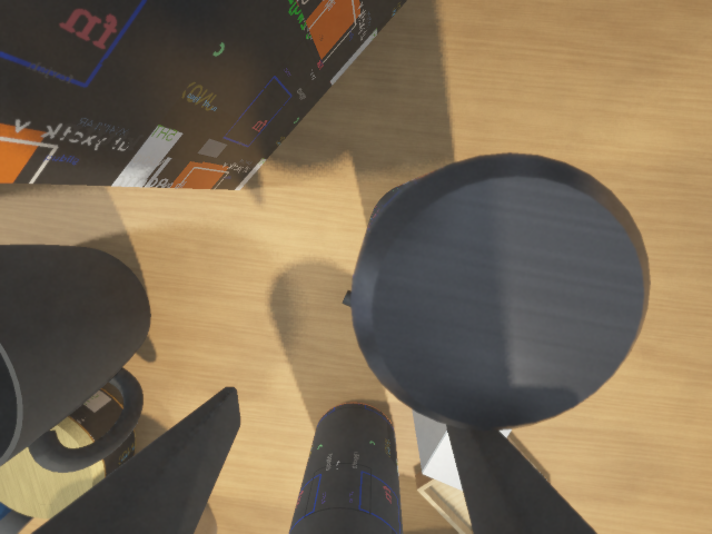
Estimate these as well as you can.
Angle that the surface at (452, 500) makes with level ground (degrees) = 1°
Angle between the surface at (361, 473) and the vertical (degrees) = 0°
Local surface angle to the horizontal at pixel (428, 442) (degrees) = 90°
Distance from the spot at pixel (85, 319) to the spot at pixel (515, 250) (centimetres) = 19 cm
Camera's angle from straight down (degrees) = 13°
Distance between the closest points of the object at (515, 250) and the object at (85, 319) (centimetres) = 14 cm
